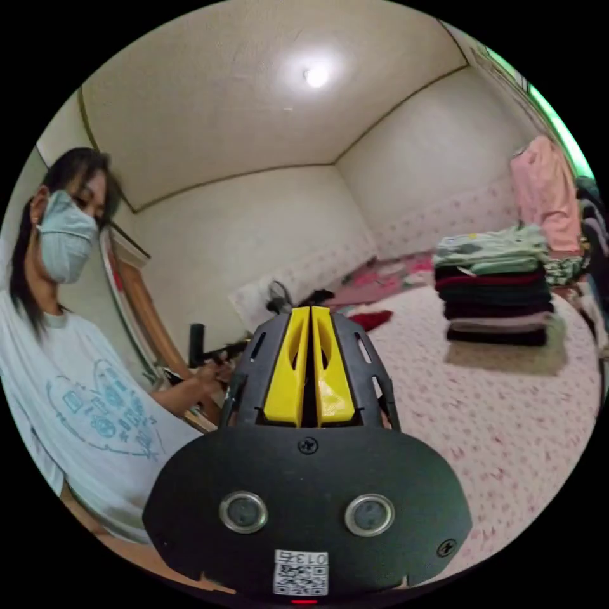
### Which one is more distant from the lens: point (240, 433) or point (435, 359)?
point (435, 359)

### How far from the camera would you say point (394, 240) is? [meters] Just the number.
2.50

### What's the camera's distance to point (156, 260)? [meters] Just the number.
1.52

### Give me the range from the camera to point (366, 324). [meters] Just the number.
0.83

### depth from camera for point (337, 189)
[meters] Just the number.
2.58

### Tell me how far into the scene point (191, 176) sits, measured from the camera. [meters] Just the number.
1.41

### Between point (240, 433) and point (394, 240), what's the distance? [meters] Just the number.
3.06

